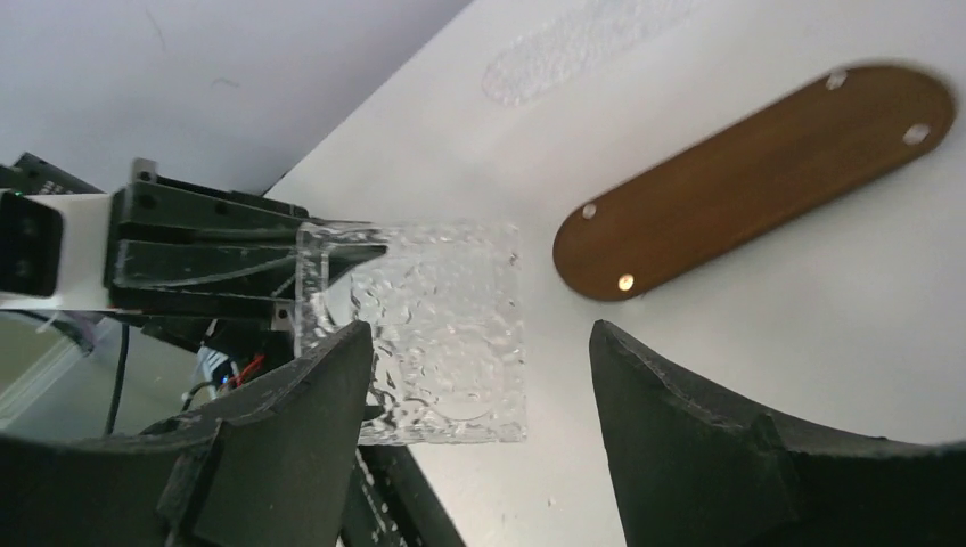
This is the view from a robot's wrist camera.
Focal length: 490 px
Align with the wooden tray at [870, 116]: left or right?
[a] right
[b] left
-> a
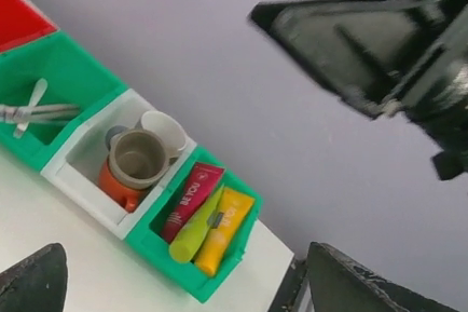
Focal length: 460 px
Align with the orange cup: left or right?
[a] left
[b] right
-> a
